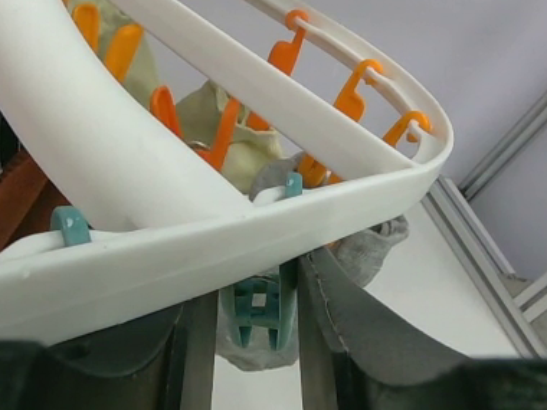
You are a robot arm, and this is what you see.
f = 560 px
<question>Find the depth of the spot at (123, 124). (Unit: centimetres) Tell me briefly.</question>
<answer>Looks like 10.9 centimetres.</answer>
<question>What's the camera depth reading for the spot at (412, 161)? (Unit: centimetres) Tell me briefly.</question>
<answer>The spot at (412, 161) sits about 17.4 centimetres away.</answer>
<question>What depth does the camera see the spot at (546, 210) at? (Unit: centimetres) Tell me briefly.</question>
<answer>Roughly 97.5 centimetres from the viewpoint.</answer>
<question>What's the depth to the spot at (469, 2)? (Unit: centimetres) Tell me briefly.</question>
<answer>Estimated at 74.5 centimetres.</answer>
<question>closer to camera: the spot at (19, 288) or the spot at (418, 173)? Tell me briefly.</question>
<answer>The spot at (19, 288) is nearer the lens.</answer>
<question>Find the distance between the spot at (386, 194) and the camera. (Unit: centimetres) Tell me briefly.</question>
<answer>16.1 centimetres from the camera.</answer>
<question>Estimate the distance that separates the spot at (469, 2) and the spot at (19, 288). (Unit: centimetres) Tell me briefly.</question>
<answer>That's roughly 78.3 centimetres.</answer>
